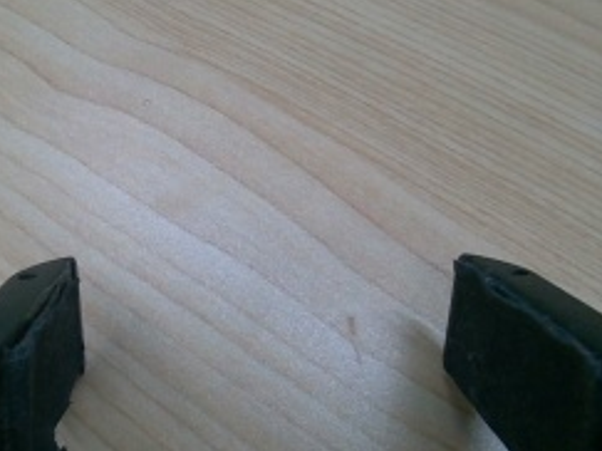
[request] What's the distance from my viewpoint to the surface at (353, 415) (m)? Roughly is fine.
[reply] Maybe 0.10 meters.
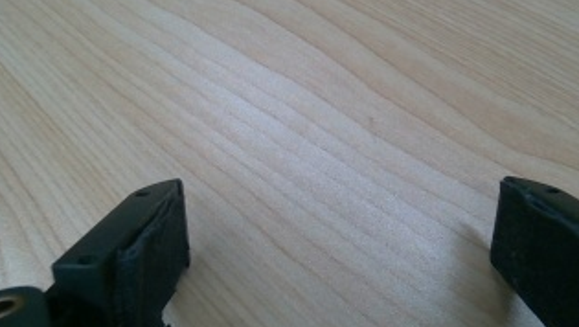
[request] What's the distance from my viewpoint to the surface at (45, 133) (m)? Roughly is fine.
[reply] Maybe 0.12 meters.
